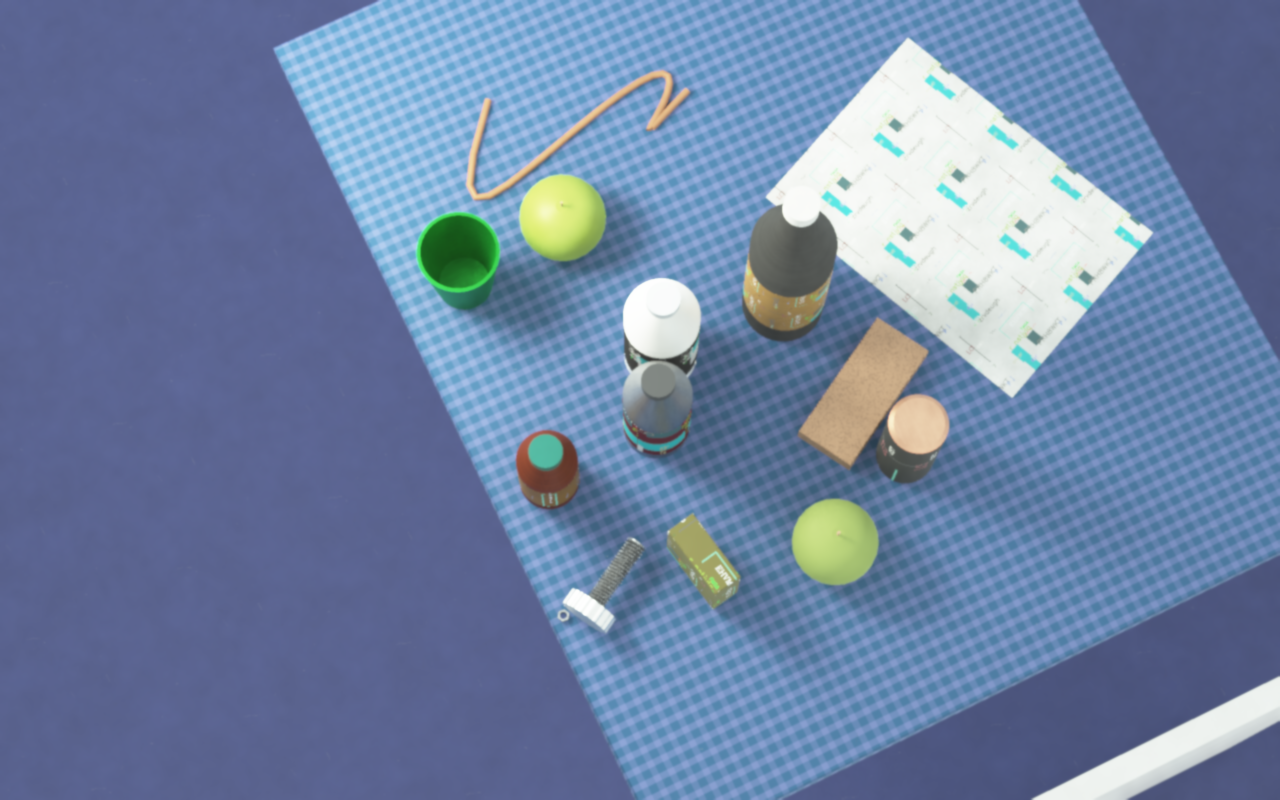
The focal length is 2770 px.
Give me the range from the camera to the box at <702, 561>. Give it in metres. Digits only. 2.44
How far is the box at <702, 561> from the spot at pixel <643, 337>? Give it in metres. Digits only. 0.20
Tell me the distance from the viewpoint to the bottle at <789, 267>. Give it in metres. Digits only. 2.37
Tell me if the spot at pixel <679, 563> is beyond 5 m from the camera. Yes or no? No
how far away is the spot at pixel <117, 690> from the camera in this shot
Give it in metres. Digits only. 3.42
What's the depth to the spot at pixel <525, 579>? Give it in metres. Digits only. 3.45
